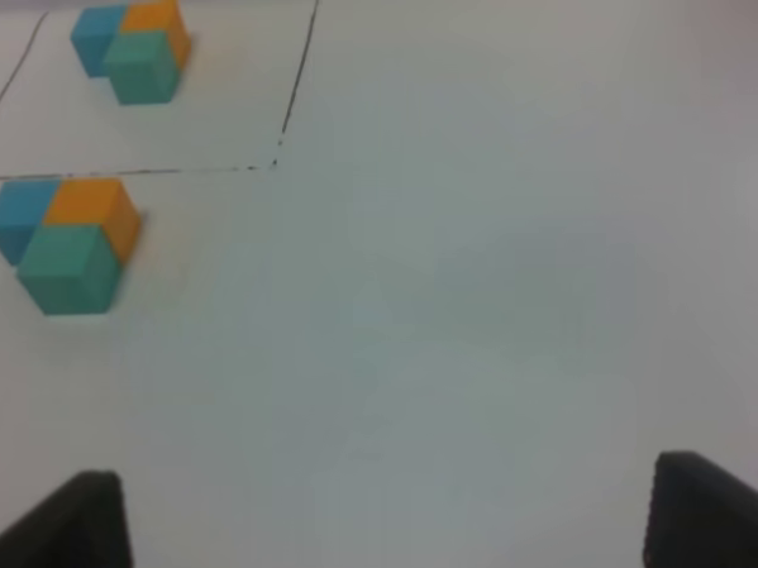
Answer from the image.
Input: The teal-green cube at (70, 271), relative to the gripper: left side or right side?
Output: left
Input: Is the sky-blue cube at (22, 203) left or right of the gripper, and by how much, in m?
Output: 0.202 to the left
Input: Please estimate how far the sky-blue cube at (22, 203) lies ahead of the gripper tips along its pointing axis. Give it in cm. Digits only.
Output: 38.5
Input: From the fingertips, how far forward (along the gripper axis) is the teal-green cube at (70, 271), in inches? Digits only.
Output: 12.9
